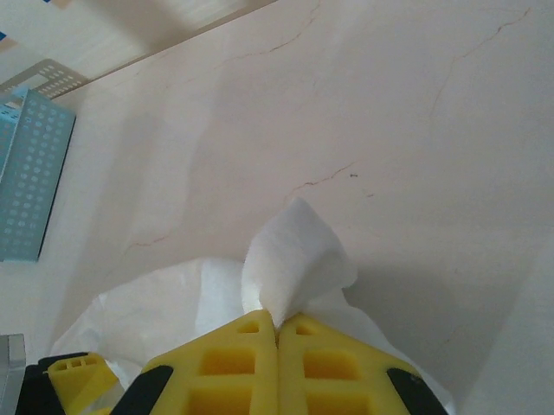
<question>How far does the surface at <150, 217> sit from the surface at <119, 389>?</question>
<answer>approximately 7.5 inches</answer>
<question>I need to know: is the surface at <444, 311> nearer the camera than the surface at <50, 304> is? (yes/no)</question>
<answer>yes</answer>
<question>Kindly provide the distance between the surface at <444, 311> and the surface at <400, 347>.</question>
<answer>approximately 1.6 inches</answer>
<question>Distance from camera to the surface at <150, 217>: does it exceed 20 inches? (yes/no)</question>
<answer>no</answer>
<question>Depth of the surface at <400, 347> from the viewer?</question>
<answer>approximately 9.4 inches</answer>
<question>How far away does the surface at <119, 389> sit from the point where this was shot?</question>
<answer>approximately 13.0 inches</answer>
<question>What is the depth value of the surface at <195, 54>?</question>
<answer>approximately 17.8 inches</answer>
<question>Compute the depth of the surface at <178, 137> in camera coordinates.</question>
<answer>approximately 16.9 inches</answer>
